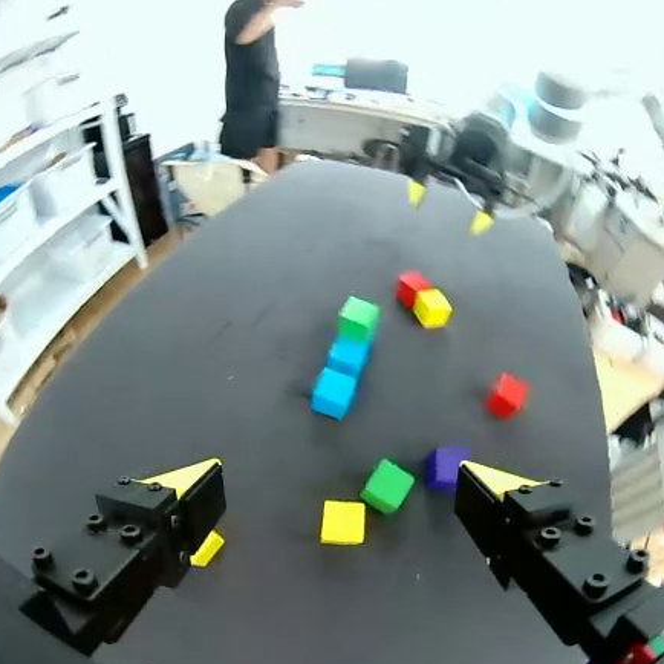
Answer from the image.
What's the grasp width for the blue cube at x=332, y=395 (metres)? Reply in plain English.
To fit around the blue cube at x=332, y=395, the fingers should spread 0.034 m.

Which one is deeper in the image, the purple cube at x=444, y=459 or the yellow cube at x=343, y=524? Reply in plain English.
As for the yellow cube at x=343, y=524 and the purple cube at x=444, y=459, the farther away is the purple cube.

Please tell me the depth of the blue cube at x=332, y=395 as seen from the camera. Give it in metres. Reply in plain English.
The blue cube at x=332, y=395 is at a depth of 0.280 m.

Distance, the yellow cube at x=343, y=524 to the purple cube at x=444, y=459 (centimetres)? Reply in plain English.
The Euclidean distance from the yellow cube at x=343, y=524 to the purple cube at x=444, y=459 measures 9.8 cm.

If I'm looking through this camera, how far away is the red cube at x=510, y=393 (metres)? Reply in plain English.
The red cube at x=510, y=393 has a depth from the camera of 0.293 m.

